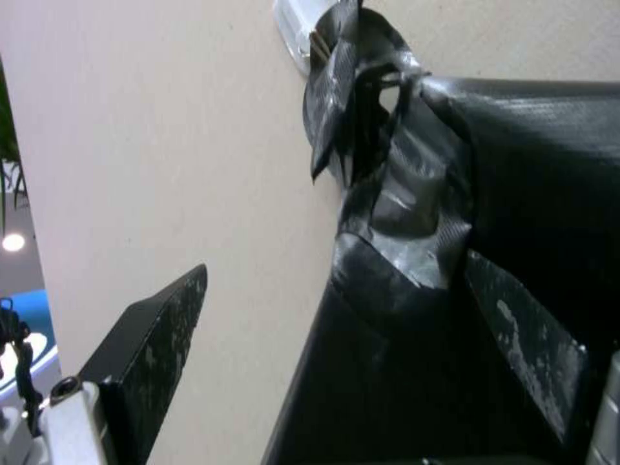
less depth (the spot at (384,328) vs the spot at (206,100)) - The spot at (384,328)
the spot at (435,236) depth from viewpoint - 10cm
the spot at (325,99) depth - 11cm
range to the spot at (281,319) - 18cm
the spot at (316,247) / the spot at (255,113) distance - 7cm
